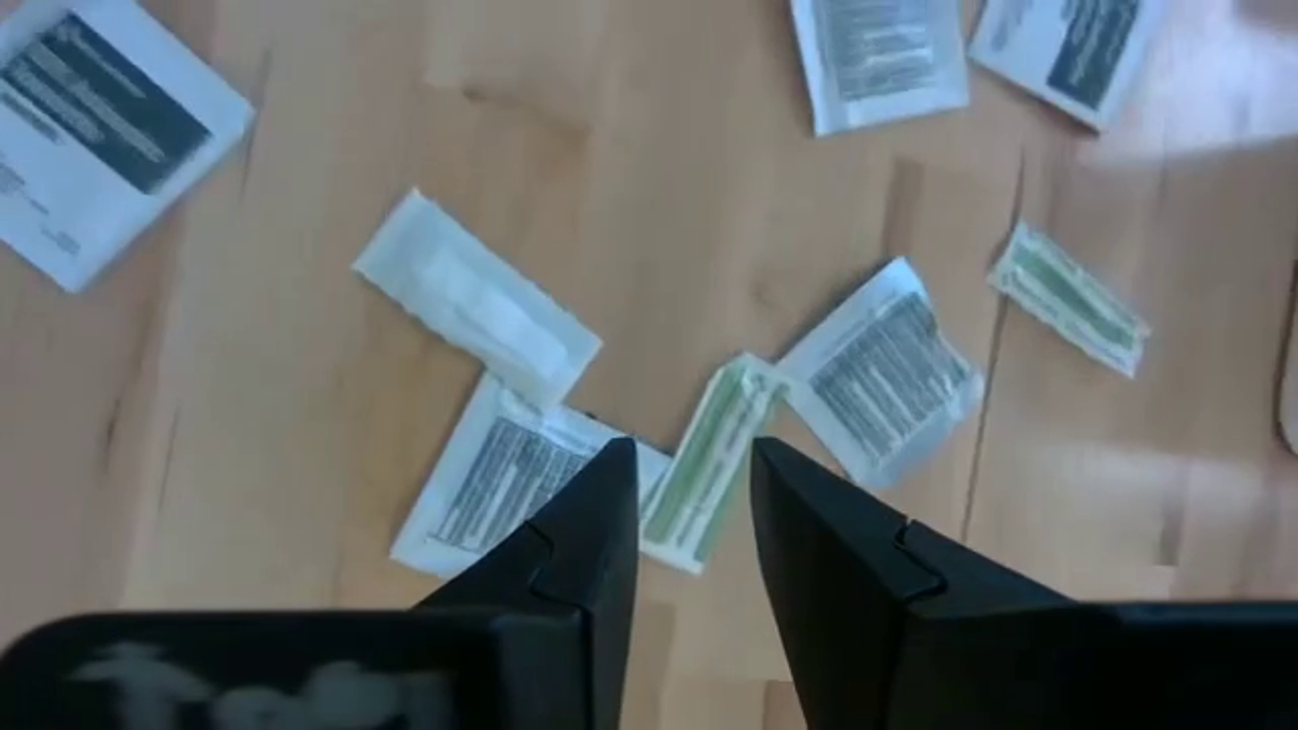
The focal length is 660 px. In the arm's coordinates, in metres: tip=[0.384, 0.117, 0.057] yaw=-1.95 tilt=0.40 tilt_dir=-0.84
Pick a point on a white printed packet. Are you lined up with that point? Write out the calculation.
White printed packet: at (503, 483)
Spot straight below the gripper: (637, 428)
Gap right in the picture ~ -0.035 m
Gap up in the picture ~ -0.013 m
Picture right, in the arm's axes = (cos(yaw), sin(yaw)) = (cos(-1.95), sin(-1.95)) = (-0.370, -0.929)
Picture up, in the arm's axes = (-sin(yaw), cos(yaw)) = (0.929, -0.370)
Move = gap right * picture right + gap up * picture up = -0.035 * (-0.370, -0.929) + (-0.013) * (0.929, -0.370) = (0.001, 0.037) m
Target = tip + move = (0.384, 0.117) + (0.001, 0.037) = (0.385, 0.154) m
Length of the move = sqrt(0.001**2 + 0.037**2) = 0.037 m
Lined up (within 0.02 m)? 0.037 >= 0.02, so no
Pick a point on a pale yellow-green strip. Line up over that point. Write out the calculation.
Pale yellow-green strip: at (708, 461)
Spot straight below the gripper: (637, 428)
Gap right in the picture ~ 0.020 m
Gap up in the picture ~ -0.009 m
Picture right, in the arm's axes = (cos(yaw), sin(yaw)) = (cos(-1.95), sin(-1.95)) = (-0.370, -0.929)
Picture up, in the arm's axes = (-sin(yaw), cos(yaw)) = (0.929, -0.370)
Move = gap right * picture right + gap up * picture up = 0.020 * (-0.370, -0.929) + (-0.009) * (0.929, -0.370) = (-0.016, -0.015) m
Target = tip + move = (0.384, 0.117) + (-0.016, -0.015) = (0.368, 0.102) m
Length of the move = sqrt((-0.016)**2 + (-0.015)**2) = 0.022 m
Lined up before moving (within 0.02 m)? 0.022 >= 0.02, so no
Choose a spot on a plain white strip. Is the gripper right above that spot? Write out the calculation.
Plain white strip: at (481, 311)
Spot straight below the gripper: (637, 428)
Gap right in the picture ~ -0.040 m
Gap up in the picture ~ 0.030 m
Picture right, in the arm's axes = (cos(yaw), sin(yaw)) = (cos(-1.95), sin(-1.95)) = (-0.370, -0.929)
Picture up, in the arm's axes = (-sin(yaw), cos(yaw)) = (0.929, -0.370)
Move = gap right * picture right + gap up * picture up = -0.040 * (-0.370, -0.929) + 0.030 * (0.929, -0.370) = (0.043, 0.026) m
Target = tip + move = (0.384, 0.117) + (0.043, 0.026) = (0.427, 0.143) m
Length of the move = sqrt(0.043**2 + 0.026**2) = 0.050 m
Lined up (within 0.02 m)? 0.050 >= 0.02, so no
